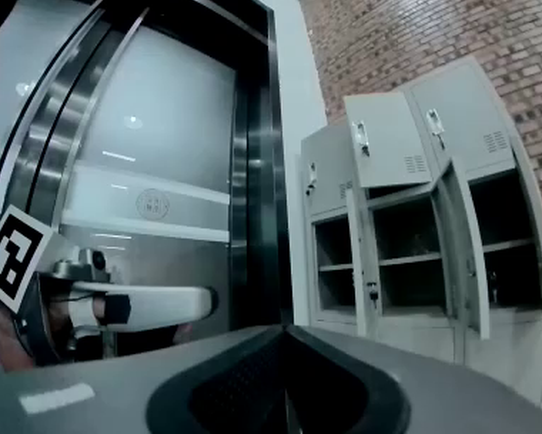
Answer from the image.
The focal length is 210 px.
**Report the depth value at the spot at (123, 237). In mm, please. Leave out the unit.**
732

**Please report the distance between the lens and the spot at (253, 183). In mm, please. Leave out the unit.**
1106

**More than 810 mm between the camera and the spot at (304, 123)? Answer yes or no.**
yes

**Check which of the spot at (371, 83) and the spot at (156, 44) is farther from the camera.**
spot at (371, 83)

